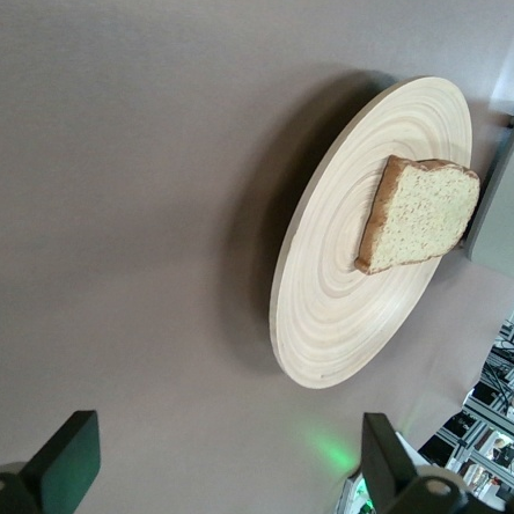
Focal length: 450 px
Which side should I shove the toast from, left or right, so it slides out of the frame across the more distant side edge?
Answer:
Right
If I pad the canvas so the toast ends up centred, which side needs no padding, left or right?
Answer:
Left
